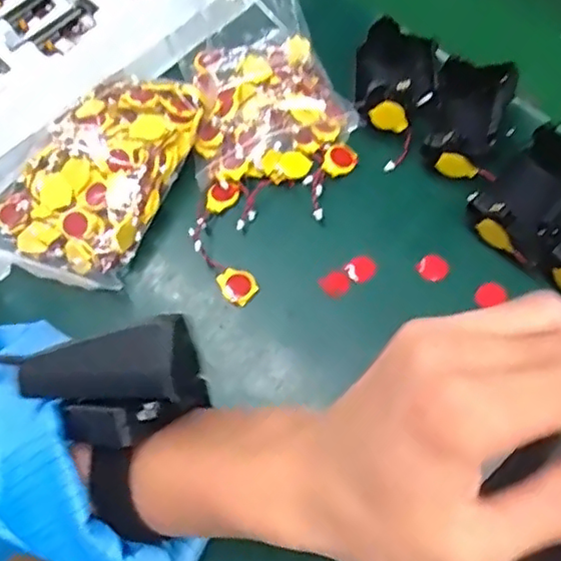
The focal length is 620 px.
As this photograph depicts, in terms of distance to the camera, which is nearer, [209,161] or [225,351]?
[225,351]

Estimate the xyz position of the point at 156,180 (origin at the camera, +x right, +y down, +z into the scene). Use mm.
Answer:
(-77, -63, 392)

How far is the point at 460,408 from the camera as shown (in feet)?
0.586

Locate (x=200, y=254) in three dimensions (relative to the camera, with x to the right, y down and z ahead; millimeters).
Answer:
(-49, -16, 382)

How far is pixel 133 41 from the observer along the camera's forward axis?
43.4 centimetres

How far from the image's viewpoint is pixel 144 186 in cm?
38.7

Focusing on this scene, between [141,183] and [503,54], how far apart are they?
45.82 inches

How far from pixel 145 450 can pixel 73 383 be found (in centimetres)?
4.0

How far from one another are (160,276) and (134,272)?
0.016 m

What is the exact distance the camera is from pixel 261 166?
0.393 m

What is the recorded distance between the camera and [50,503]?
0.254 metres

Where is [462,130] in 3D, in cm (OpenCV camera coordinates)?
(11.0, -9.1, 36.7)

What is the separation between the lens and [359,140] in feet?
1.311

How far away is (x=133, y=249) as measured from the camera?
38.7 cm

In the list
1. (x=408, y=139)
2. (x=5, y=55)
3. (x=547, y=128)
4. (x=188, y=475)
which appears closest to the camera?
(x=188, y=475)

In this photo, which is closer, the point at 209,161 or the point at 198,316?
the point at 198,316

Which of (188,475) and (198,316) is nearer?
(188,475)

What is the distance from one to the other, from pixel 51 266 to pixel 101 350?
0.158 m

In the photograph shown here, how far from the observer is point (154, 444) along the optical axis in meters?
0.261

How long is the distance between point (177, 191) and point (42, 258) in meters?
0.093

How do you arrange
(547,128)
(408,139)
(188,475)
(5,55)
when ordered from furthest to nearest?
(5,55) > (408,139) > (547,128) > (188,475)

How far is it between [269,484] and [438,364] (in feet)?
0.279

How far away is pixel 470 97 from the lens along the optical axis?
14.61 inches
